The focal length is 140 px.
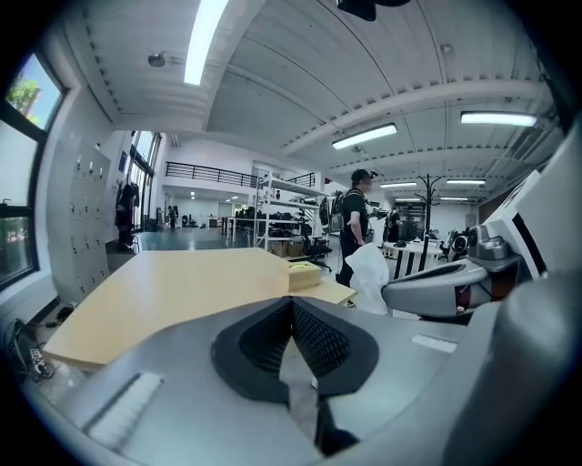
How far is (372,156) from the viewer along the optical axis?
3.10m

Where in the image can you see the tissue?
(371, 273)

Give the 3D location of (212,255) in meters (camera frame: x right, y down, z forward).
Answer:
(-0.555, 0.166, 0.885)

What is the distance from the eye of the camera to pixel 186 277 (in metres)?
0.52

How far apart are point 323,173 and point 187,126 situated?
377.1 centimetres

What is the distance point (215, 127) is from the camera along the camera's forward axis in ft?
6.95

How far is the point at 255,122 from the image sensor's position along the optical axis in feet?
7.07

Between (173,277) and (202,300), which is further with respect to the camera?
(173,277)

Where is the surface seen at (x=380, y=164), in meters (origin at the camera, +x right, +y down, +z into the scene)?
(2.460, -1.861, 3.180)

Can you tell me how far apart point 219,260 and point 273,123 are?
8.689ft

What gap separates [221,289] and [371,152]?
4.05 metres

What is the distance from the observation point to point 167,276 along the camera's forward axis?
1.599 ft

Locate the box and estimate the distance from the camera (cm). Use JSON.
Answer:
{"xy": [306, 275], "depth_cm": 54.0}

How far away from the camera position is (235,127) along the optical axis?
89.53 inches

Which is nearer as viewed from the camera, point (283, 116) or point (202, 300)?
point (202, 300)

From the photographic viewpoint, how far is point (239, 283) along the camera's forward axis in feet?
1.79

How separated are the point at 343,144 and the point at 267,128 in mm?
1515

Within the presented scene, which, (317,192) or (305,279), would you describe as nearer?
(305,279)

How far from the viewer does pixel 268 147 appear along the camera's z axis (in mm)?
2949
